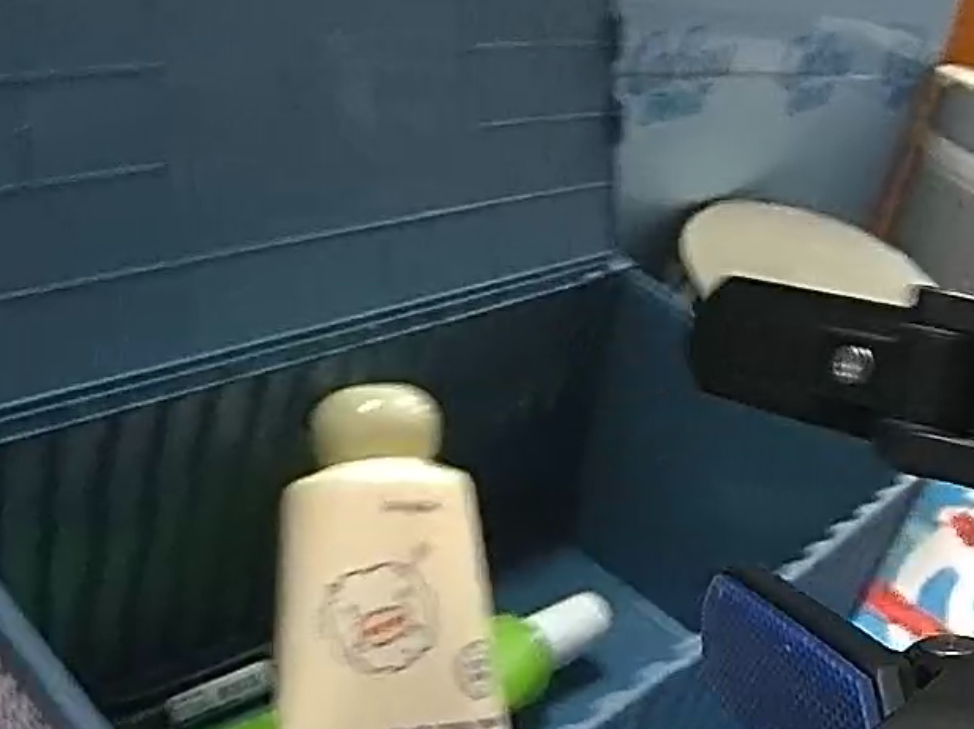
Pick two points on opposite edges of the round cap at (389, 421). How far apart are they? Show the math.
Physical span ~ 2.8 cm
Edge pixels: (309, 427), (440, 418)
Span in the image = sqrt((440 - 309)**2 + (427 - 418)**2) = 131 px
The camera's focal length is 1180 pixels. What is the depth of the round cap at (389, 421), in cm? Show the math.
Distance from the camera = focal length * physical span / span in the image = 1180 * 2.8 / 131 = 25.2 cm
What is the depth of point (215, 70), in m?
0.226
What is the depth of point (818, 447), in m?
0.283
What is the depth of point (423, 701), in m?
0.227
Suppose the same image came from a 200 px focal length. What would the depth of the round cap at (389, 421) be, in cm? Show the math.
Distance from the camera = focal length * physical span / span in the image = 200 * 2.8 / 131 = 4.3 cm
